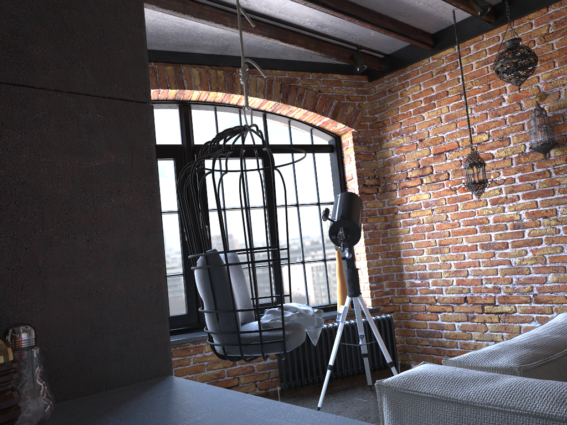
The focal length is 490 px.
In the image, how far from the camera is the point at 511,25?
141 inches

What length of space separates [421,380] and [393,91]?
3451 mm

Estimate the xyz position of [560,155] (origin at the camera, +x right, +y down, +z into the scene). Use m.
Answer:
(1.89, -0.41, 3.35)

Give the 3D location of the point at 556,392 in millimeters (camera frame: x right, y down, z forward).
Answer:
(632, 410, 1138)

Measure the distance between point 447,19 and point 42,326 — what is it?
12.5 feet

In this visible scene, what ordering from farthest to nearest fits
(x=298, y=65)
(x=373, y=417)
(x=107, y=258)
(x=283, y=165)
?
(x=298, y=65), (x=373, y=417), (x=283, y=165), (x=107, y=258)

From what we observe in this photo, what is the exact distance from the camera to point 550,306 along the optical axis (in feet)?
11.2

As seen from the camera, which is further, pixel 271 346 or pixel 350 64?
pixel 350 64

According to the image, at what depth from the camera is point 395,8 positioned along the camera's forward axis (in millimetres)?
3520

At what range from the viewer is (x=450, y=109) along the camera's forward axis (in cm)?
396

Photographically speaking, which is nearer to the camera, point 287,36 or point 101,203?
point 101,203

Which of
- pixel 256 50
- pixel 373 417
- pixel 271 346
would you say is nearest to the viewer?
pixel 271 346

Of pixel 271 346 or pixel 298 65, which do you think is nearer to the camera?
pixel 271 346

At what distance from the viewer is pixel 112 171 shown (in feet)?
2.82

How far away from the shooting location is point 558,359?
5.19 ft

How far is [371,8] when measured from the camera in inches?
137

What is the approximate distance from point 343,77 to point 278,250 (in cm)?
277

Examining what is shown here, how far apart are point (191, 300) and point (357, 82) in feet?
8.08

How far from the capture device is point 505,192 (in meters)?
3.64

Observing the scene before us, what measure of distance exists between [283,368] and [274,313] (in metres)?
1.34

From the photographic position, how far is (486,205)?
3747 millimetres

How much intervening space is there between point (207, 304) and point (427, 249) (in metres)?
2.42

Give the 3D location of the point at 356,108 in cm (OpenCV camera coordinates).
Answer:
(67, -99, 451)
